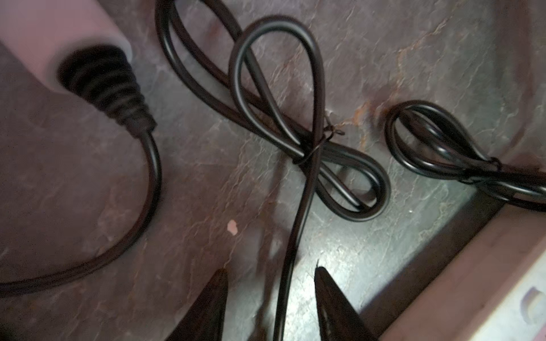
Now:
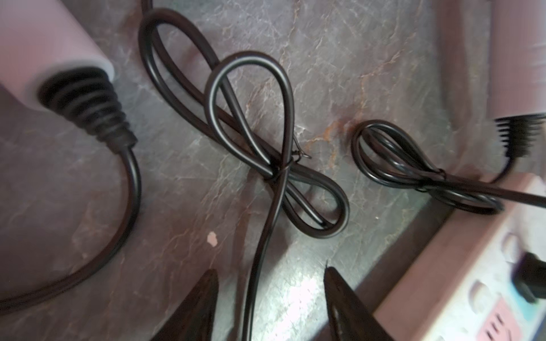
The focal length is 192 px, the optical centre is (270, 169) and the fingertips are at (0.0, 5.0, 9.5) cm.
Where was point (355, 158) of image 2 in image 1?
[389, 144]
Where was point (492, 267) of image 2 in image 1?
out of view
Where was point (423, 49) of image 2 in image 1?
[476, 15]
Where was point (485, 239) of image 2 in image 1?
[544, 242]
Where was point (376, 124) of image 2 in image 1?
[416, 105]
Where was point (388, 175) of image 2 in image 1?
[428, 164]
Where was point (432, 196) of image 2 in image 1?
[479, 189]
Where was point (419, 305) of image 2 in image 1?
[458, 310]
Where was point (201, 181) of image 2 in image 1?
[221, 167]
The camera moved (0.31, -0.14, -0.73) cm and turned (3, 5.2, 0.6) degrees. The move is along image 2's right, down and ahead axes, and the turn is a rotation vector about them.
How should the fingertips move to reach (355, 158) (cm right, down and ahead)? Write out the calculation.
In image 1: (389, 144)
Lens distortion: small
Without the rotation = (389, 144) rotated by (-3, -5.2, -0.6) degrees = (365, 154)
Shift in x = 365 - 355 = 10 px
Pixels from centre = 365 - 270 = 95 px
Depth = (focal length · move right - pixels from centre · move ahead) / shift = (192 · 0.31 - 95 · (-0.73)) / 10 = (59.52 - (-69.35)) / 10 = 128.87 / 10 = 12.9 cm
Right of the camera = (x - centre x) · depth / focal length = (355 - 270) · 12.9 / 192 = 5.7 cm
Down from the camera = (y - centre y) · depth / focal length = (158 - 169) · 12.9 / 192 = -0.7 cm
Offset = (right, down, depth) - fingertips = (5.7, -0.7, 12.9) - (0.0, 5.0, 9.5) = (5.7, -5.7, 3.4) cm
Between the fingers? no
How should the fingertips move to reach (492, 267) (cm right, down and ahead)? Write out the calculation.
In image 1: out of view, so can't triangulate
Depth ≈ 12.3 cm
Right of the camera ≈ 14.3 cm
Down from the camera ≈ 5.9 cm
Offset = (right, down, depth) - fingertips = (14.3, 5.9, 12.3) - (0.0, 5.0, 9.5) = (14.3, 0.9, 2.8) cm
Between the fingers? no
